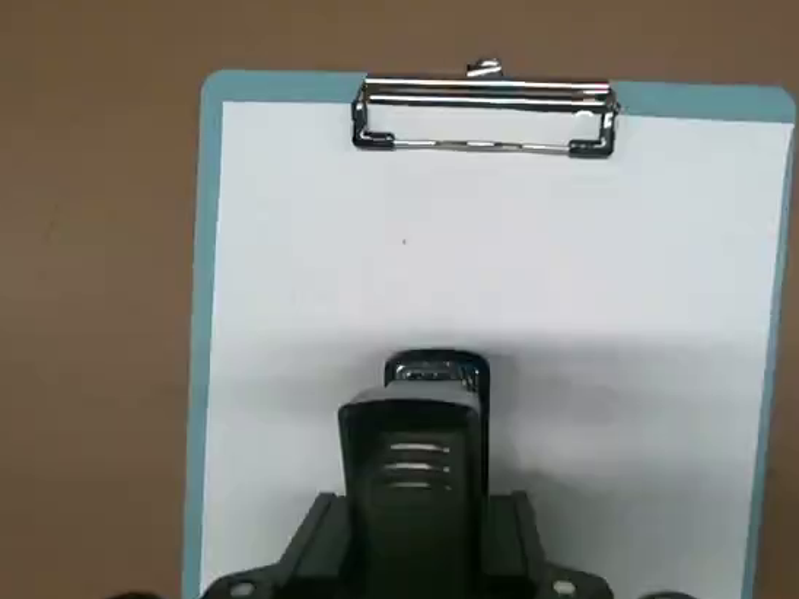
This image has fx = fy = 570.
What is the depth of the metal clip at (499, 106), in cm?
20.6
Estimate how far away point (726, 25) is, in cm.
20.3
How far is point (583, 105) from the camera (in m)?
0.203
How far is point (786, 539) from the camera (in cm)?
20.8
